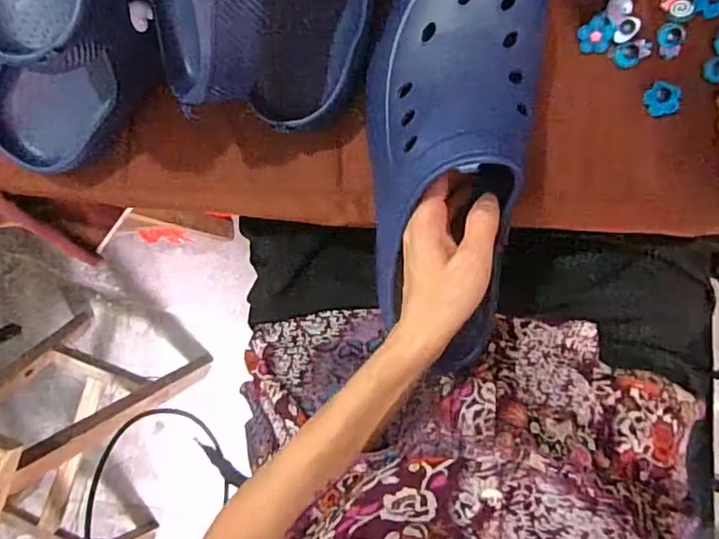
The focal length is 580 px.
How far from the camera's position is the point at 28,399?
1246mm

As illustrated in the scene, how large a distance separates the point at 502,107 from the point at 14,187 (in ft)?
1.412

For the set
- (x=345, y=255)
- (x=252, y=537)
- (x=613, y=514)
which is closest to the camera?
(x=613, y=514)

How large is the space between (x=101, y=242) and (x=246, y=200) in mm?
217

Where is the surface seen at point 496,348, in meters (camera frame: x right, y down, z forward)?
(0.123, 0.071, 0.534)

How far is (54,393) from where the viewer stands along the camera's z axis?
1.277m

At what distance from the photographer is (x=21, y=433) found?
127.0 cm

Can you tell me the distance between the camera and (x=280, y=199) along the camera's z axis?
501 millimetres

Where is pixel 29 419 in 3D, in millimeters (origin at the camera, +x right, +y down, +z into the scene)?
(-741, 335, 1267)

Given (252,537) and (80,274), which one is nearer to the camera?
(252,537)

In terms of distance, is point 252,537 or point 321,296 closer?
point 252,537

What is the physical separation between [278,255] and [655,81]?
13.97 inches

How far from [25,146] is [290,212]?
0.756ft

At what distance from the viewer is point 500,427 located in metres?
0.458

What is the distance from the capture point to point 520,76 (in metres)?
0.385

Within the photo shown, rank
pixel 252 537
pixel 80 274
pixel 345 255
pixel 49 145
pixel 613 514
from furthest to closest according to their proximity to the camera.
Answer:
pixel 80 274 → pixel 345 255 → pixel 49 145 → pixel 252 537 → pixel 613 514

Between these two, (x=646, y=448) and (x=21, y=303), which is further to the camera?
(x=21, y=303)

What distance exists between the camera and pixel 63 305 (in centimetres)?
123.2

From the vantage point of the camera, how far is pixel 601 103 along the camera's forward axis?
450mm

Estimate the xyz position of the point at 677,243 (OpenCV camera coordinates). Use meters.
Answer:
(0.294, -0.025, 0.550)

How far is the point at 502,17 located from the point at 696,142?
0.602ft

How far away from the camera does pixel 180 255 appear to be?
117.3cm

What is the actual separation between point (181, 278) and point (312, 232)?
711mm
